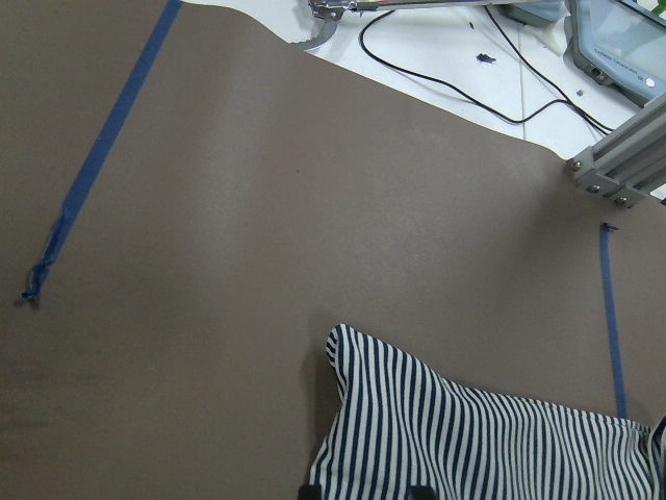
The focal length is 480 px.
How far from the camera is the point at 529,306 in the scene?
14.43 inches

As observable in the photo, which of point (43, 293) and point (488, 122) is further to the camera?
point (488, 122)

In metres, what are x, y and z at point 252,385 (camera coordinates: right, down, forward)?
(-0.045, 0.074, 0.271)

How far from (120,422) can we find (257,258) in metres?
0.118

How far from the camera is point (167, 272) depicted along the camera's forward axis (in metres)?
0.280

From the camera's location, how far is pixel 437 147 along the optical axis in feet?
1.320

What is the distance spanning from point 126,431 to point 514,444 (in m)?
0.231

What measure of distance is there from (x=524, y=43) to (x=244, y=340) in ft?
2.138

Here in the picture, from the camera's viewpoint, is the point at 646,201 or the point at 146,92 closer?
the point at 146,92

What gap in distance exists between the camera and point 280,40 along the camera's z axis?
386 millimetres

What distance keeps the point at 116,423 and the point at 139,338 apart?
44 mm

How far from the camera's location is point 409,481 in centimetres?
26.3

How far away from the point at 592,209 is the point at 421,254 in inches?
7.70

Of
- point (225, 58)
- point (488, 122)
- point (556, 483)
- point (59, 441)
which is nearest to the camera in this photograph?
point (59, 441)

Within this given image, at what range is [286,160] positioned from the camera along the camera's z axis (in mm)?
342

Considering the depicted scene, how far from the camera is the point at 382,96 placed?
0.403 meters

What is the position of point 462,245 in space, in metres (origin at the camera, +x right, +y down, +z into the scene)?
(0.098, -0.006, 0.369)

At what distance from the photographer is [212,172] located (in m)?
0.317

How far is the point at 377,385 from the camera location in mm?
281

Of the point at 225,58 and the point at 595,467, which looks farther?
the point at 225,58

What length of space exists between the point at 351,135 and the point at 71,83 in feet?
0.633

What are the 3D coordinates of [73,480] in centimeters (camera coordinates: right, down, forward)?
(-12.1, 10.6, 22.4)

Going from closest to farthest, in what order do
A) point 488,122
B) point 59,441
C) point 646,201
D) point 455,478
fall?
point 59,441
point 455,478
point 646,201
point 488,122
